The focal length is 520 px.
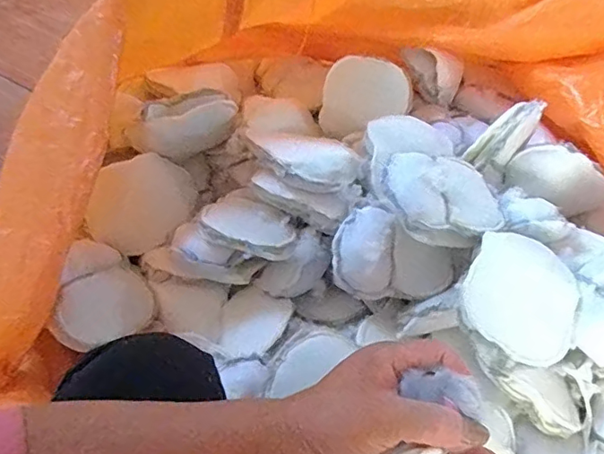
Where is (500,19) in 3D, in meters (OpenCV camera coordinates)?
(0.369, -0.386, 0.966)

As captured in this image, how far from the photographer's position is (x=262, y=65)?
1.076 metres

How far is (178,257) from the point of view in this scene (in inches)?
29.03

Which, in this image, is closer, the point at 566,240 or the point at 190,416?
the point at 190,416

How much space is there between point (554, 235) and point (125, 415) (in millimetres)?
617

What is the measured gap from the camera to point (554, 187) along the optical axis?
2.615 ft

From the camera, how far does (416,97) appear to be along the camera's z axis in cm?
101.4

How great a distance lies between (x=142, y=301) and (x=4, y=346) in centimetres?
20.6

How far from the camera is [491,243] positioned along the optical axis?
0.656 metres

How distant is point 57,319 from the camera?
689mm

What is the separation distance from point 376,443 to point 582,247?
0.559 meters

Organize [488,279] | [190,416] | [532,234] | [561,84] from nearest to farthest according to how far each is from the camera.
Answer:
[190,416] → [488,279] → [532,234] → [561,84]

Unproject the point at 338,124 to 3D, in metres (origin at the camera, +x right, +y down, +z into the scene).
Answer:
(0.064, -0.181, 0.914)

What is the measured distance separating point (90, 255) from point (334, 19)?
0.604 m

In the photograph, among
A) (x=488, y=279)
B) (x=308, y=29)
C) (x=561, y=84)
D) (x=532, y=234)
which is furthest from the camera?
(x=308, y=29)

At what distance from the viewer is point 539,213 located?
735 millimetres

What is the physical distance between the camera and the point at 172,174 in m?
0.885

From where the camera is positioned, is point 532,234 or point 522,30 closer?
point 532,234

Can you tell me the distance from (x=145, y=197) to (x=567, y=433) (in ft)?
2.320

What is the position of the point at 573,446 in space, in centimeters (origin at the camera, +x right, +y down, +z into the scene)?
(34.2, 27.6, 65.3)

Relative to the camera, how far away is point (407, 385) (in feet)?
1.058

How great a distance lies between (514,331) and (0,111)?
108.8 centimetres

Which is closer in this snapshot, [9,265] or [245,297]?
[9,265]
